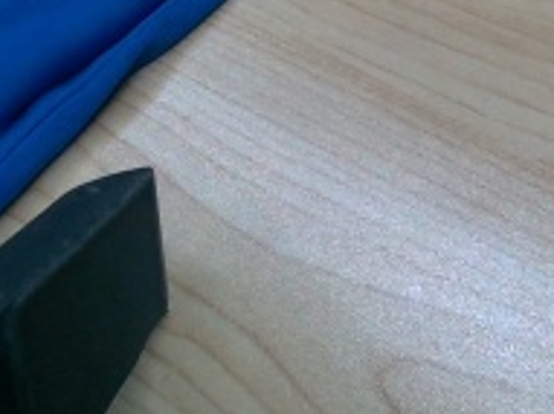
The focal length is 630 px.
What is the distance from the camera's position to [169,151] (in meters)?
0.120

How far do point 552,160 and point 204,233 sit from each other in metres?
0.062

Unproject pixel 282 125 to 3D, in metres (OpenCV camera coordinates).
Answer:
(0.001, -0.015, 0.118)

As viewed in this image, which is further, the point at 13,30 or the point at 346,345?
the point at 13,30

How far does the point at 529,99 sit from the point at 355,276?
0.047 m

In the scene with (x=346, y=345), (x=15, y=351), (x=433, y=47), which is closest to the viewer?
(x=15, y=351)

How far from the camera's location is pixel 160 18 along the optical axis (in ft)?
0.425

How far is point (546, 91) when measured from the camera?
0.112 metres

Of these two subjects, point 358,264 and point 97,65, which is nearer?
point 358,264

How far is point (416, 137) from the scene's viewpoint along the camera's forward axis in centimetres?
11.3

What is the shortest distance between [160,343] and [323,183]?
37mm

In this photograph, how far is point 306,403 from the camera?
97 millimetres

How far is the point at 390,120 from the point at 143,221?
51 millimetres

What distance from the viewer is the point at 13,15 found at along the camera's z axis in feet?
0.439

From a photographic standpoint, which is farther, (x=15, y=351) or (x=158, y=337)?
(x=158, y=337)

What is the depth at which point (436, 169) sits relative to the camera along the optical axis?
0.359 ft

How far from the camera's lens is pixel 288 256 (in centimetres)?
10.7

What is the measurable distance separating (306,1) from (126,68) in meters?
0.038

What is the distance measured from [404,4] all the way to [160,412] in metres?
0.088

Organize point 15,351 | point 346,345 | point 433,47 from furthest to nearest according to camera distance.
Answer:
1. point 433,47
2. point 346,345
3. point 15,351

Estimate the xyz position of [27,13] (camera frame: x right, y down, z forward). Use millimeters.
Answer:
(-50, -40, 134)

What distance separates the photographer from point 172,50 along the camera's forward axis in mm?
130

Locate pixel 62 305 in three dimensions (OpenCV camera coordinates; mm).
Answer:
(-22, 10, 71)
